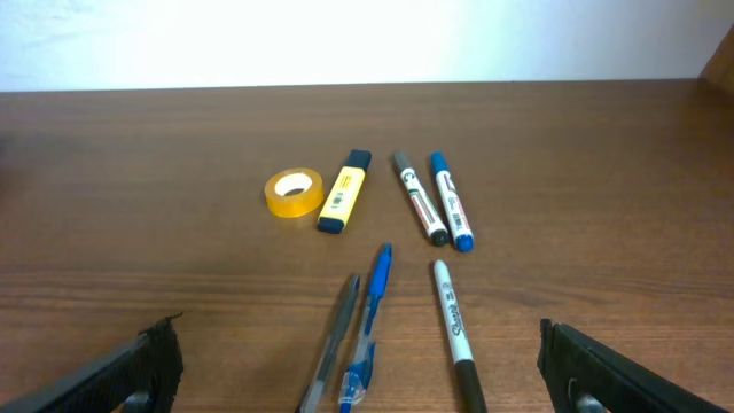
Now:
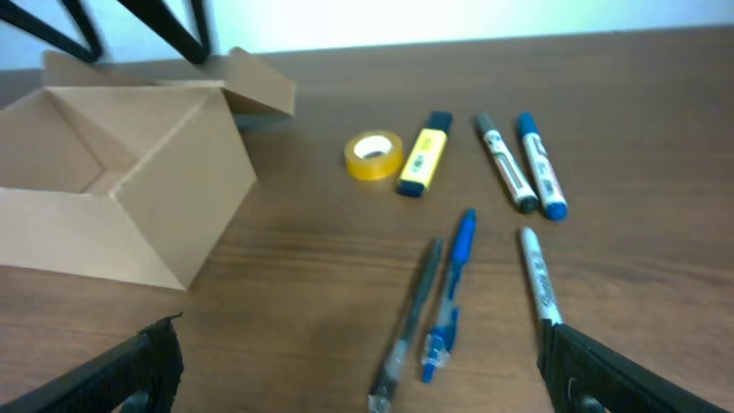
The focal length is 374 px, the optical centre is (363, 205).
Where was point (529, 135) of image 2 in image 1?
[441, 173]
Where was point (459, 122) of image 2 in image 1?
[377, 160]
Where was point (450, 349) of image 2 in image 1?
[367, 385]
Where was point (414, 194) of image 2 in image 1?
[333, 231]
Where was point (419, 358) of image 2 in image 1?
[335, 397]
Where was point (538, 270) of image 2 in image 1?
[449, 300]
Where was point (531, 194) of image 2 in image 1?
[442, 228]
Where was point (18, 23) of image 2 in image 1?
out of view
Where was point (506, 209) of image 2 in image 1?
[420, 242]
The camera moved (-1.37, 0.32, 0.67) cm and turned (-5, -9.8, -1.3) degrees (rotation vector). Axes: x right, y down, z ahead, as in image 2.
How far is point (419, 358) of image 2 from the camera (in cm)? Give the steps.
Same point in image 1: (335, 397)
Lens distortion: small
Corrected for the turn = (335, 397) rotated by (5, 9.8, 1.3) degrees = (395, 358)
Disparity in x = 395 - 419 = -24 px
Pixels from centre = 395 - 363 = 32 px
Depth = (focal length × move right - pixels from centre × move ahead) / disparity = (374 × (-1.37) - 32 × 0.67) / (-24) = (-512.38 - 21.44) / (-24) = -533.82 / (-24) = 22.2 cm
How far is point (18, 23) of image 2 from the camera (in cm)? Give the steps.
Same point in image 1: out of view, so can't triangulate
Depth ≈ 21.7 cm
